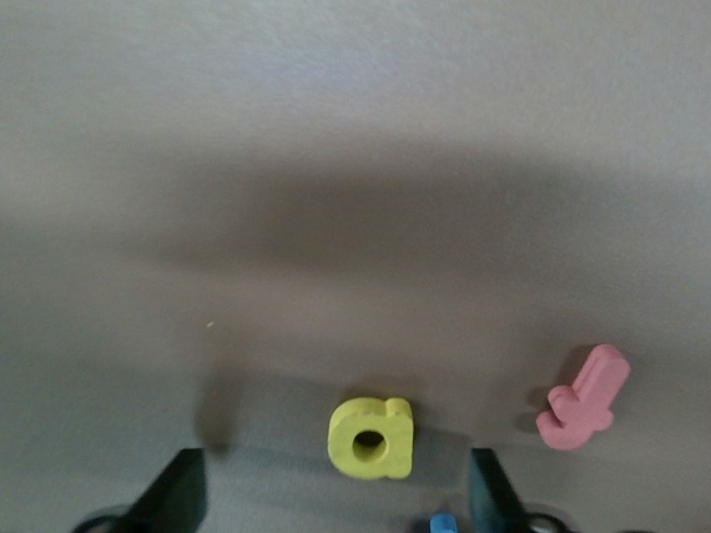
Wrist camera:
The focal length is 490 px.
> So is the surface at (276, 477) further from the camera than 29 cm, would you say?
No
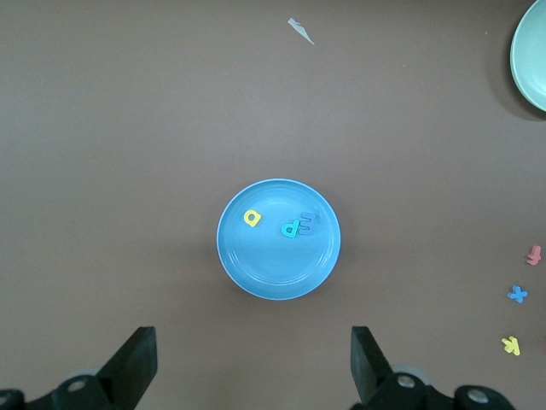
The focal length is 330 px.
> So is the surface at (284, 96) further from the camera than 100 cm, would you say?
No
